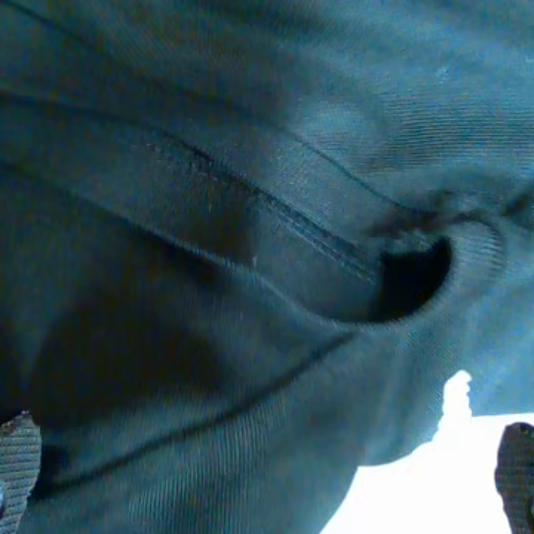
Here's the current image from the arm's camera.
In gripper-forward terms, how far away is the garment at (218,214) from the tips, in inches? Answer: Approx. 2.5 inches.
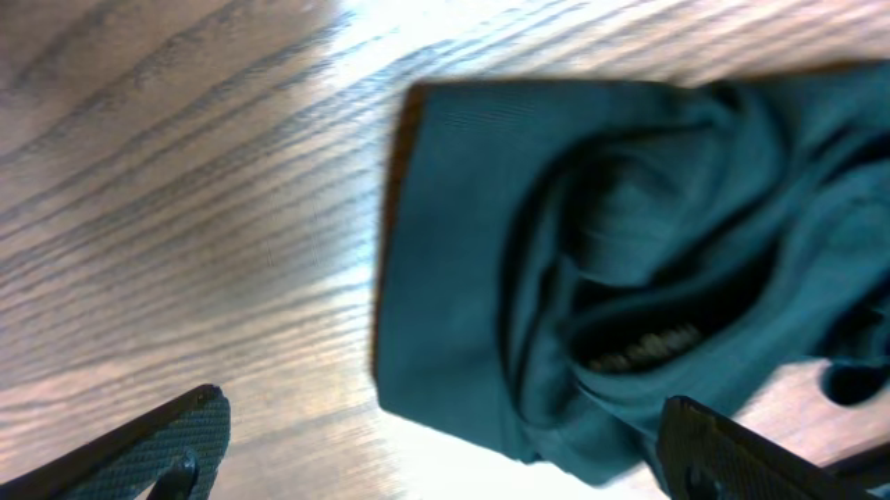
In gripper-forward terms, how far away is the garment at (637,247) from the tips, in inches? Answer: Approx. 2.3 inches.
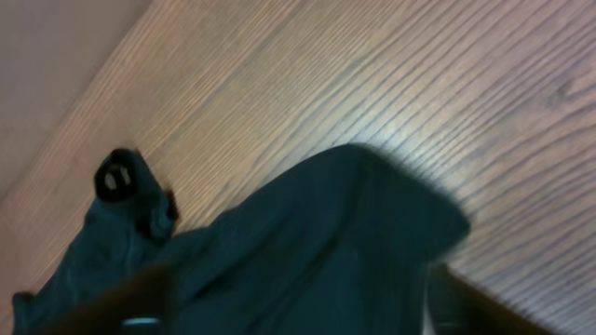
In gripper-forward terms, how far away is the garment at (307,261) from the tips, in inches? Answer: Approx. 4.9 inches.
